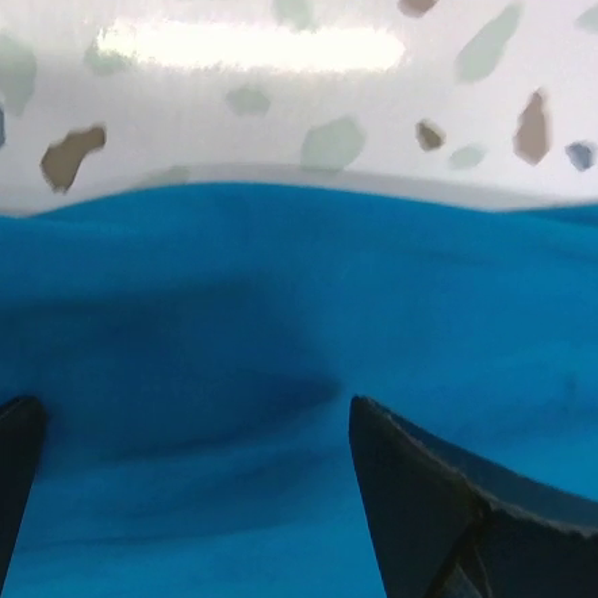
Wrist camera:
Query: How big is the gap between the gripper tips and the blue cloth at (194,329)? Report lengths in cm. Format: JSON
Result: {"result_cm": 2.2}
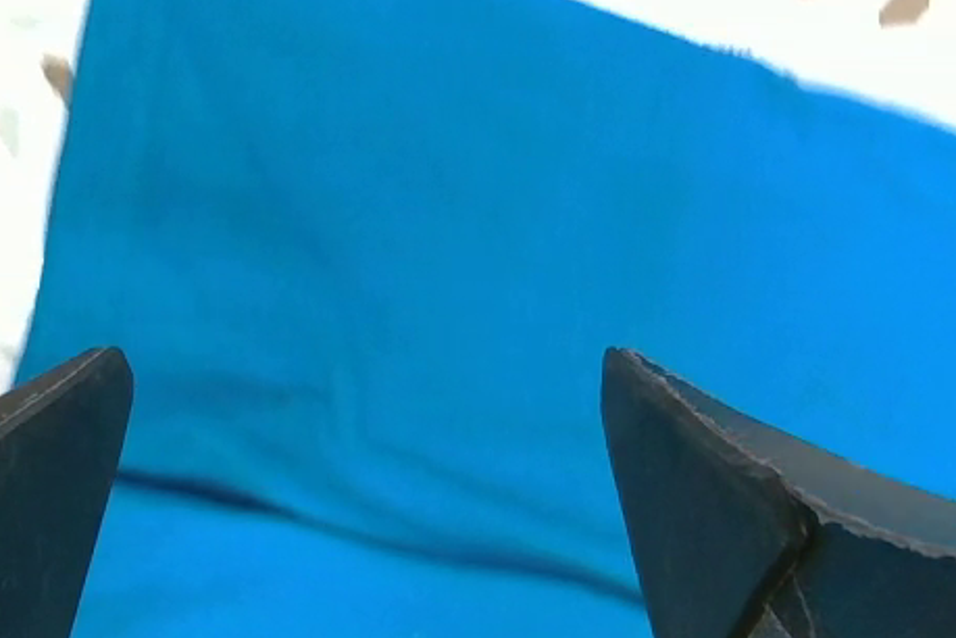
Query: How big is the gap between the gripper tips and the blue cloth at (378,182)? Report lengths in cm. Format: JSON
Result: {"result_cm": 8.9}
